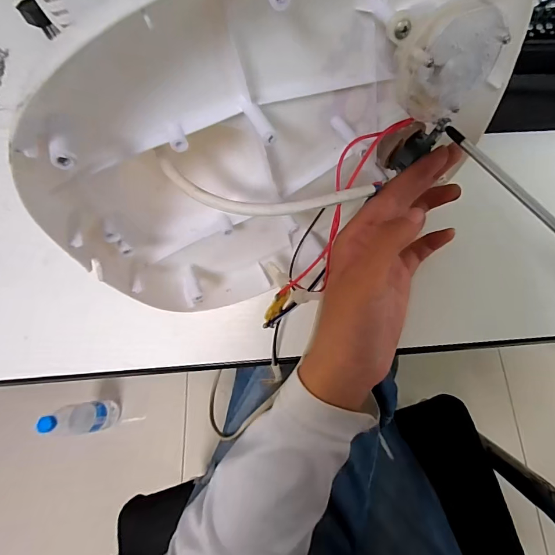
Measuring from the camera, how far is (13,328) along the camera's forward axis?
3.360ft

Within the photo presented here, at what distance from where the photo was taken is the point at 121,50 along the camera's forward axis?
0.409 feet

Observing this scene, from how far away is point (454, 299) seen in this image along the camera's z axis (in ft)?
0.884

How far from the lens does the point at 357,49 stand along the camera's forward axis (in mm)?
161

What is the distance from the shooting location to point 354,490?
35.6 cm

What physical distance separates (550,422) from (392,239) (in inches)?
34.23

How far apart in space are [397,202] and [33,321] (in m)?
1.096

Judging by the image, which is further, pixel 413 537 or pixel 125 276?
pixel 413 537

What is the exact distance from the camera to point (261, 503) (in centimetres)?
23.3

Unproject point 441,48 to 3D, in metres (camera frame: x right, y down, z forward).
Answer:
(0.068, -0.095, 0.139)

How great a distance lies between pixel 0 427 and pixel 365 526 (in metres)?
1.279

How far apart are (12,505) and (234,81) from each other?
1.536 meters

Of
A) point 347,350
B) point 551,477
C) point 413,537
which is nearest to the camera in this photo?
point 347,350

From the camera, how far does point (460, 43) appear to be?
0.456 feet

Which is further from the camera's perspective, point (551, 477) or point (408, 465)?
point (551, 477)

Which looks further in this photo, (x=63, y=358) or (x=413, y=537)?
(x=63, y=358)

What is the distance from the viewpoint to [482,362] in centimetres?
97.6

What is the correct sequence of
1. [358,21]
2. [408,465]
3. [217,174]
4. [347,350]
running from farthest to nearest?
[408,465] > [217,174] > [347,350] > [358,21]

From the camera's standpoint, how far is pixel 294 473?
0.745ft

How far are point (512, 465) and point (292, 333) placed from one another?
0.375 metres

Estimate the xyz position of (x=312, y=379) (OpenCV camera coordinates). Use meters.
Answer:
(0.022, 0.056, 0.219)

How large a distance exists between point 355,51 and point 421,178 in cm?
8.7

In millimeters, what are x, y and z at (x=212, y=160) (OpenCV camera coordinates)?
(-39, -74, 231)
